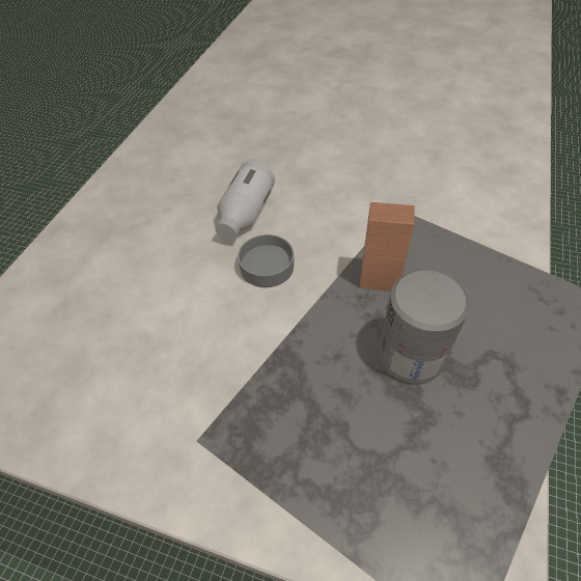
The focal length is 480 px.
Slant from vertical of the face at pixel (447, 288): 90°
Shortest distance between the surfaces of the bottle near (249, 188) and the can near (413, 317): 9 inches
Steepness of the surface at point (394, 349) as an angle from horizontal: 90°
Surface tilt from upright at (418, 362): 0°
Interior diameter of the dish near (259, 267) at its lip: 3 inches
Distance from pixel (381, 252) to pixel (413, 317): 5 inches
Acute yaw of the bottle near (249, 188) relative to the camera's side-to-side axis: 72°
